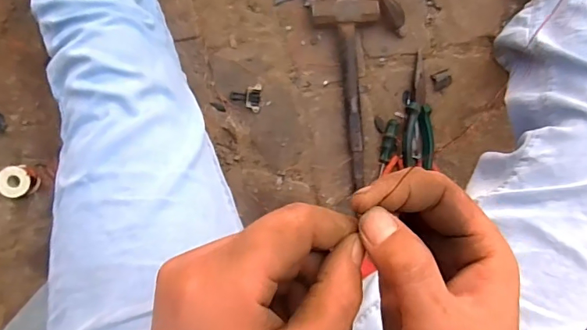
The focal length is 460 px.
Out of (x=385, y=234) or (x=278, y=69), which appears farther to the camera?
(x=278, y=69)

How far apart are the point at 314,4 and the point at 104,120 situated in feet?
1.138

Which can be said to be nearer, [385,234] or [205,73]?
[385,234]

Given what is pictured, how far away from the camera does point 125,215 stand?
432 mm

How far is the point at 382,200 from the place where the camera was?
0.192 metres

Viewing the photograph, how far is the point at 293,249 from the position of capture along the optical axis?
0.177 m

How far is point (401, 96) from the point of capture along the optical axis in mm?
717

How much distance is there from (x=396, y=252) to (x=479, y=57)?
62.5cm

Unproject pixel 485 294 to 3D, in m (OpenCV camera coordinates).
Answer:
(0.082, 0.055, 0.193)

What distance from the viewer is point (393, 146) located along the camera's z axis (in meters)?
0.713

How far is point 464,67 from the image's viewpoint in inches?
27.91

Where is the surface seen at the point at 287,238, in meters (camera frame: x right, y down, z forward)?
(-0.002, 0.027, 0.176)

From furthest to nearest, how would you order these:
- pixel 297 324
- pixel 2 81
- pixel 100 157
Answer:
pixel 2 81, pixel 100 157, pixel 297 324

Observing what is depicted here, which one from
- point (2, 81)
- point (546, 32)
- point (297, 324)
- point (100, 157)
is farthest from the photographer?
point (2, 81)

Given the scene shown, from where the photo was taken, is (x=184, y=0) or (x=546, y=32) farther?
(x=184, y=0)

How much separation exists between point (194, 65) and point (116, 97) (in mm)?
247

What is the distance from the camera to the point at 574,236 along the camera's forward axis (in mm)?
370

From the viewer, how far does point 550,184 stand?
15.35 inches

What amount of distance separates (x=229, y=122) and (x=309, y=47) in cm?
16.9

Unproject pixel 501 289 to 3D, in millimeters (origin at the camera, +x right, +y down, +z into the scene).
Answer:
(91, 54, 195)

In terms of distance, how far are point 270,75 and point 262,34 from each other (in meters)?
0.063

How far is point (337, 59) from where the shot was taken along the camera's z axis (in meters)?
0.701

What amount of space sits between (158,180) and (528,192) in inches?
13.48
